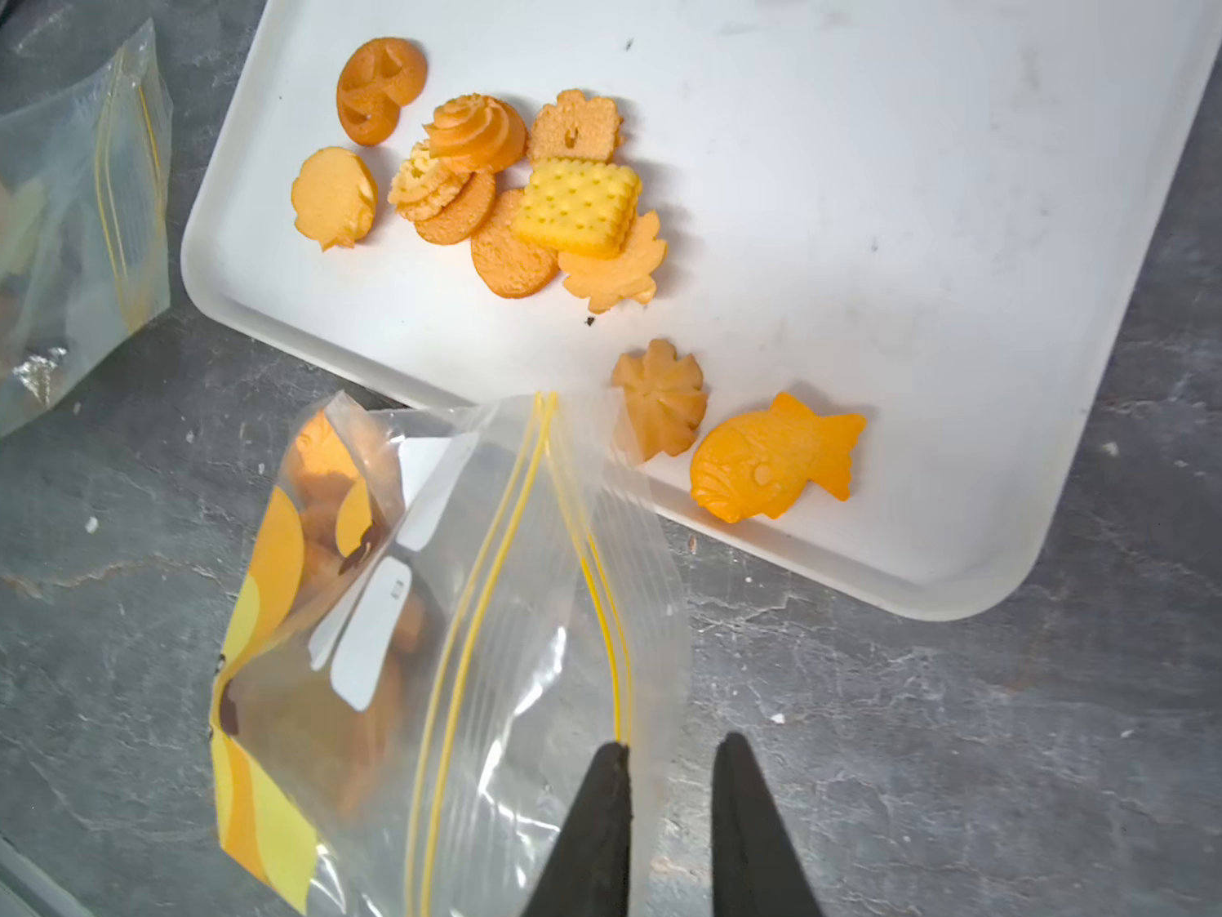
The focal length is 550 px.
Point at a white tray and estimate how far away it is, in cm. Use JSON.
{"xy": [908, 168], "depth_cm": 20.5}
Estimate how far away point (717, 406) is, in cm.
21.3
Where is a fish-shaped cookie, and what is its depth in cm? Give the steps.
Position in the image: (783, 447)
Endpoints: (690, 477), (859, 434)
Size in pixels = sqrt((859 - 690)^2 + (477 - 434)^2) = 174 px
True size ≈ 6.1 cm
Distance = focal length * true size / size in pixels = 550 * 6.1 / 174 = 19.3 cm
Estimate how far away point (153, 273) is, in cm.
28.3
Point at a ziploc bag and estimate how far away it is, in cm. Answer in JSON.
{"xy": [32, 256], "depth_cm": 30.1}
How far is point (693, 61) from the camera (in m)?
0.227
